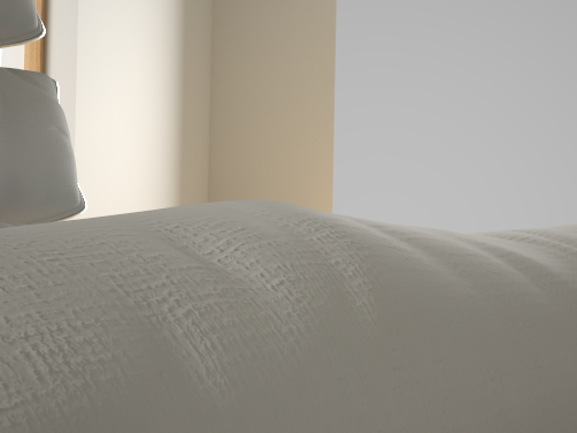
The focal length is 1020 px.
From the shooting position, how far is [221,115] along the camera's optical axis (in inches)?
239

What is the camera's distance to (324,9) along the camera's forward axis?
5.98 meters

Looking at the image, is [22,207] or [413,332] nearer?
[413,332]

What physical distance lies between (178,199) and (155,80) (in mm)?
722

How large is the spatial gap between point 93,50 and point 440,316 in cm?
410

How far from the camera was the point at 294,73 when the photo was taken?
601 centimetres

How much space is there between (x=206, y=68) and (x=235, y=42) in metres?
0.25

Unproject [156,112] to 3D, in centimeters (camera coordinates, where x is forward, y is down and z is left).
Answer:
(504, -51, 64)

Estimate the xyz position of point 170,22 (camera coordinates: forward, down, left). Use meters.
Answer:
(5.25, -0.98, 0.59)

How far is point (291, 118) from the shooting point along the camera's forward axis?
6.00m

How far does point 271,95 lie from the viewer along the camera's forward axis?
603cm

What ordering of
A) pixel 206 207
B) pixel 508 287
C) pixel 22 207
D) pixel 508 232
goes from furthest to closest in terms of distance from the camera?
1. pixel 22 207
2. pixel 508 232
3. pixel 508 287
4. pixel 206 207

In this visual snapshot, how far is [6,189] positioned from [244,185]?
5263mm

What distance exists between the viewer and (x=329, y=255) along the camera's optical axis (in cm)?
21

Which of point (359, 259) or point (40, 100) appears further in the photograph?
point (40, 100)

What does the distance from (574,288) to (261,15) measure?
5.86m

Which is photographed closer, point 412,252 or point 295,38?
point 412,252

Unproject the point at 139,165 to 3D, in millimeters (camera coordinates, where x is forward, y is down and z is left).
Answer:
(4794, -237, 683)

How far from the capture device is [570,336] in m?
0.28

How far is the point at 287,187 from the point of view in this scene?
600 centimetres

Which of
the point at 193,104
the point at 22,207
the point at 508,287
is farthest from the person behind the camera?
the point at 193,104

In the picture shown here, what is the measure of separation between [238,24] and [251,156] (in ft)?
2.56

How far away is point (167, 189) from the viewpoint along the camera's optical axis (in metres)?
5.24
